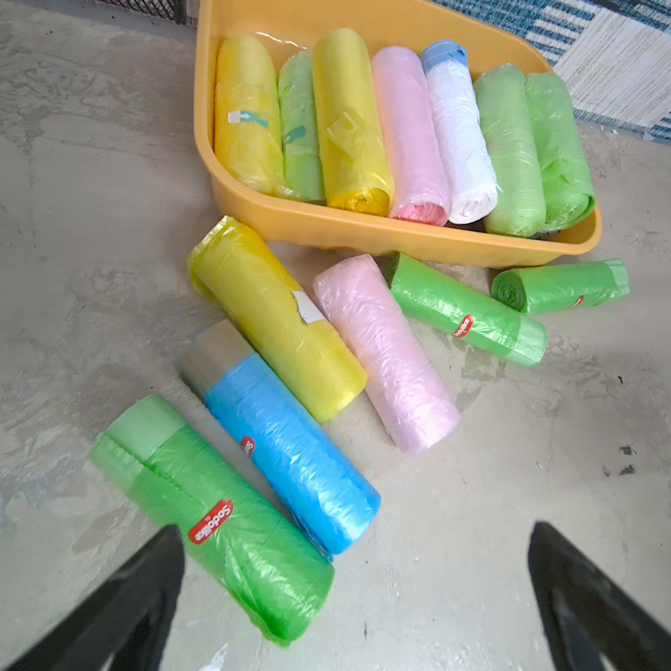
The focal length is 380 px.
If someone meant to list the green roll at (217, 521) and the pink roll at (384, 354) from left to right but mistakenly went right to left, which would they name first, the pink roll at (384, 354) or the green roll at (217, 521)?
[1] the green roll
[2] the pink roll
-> 2
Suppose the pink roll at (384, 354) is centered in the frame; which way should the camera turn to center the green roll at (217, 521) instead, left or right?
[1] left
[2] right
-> 1
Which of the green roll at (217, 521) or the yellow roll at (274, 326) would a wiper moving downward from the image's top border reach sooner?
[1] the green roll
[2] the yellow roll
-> 2
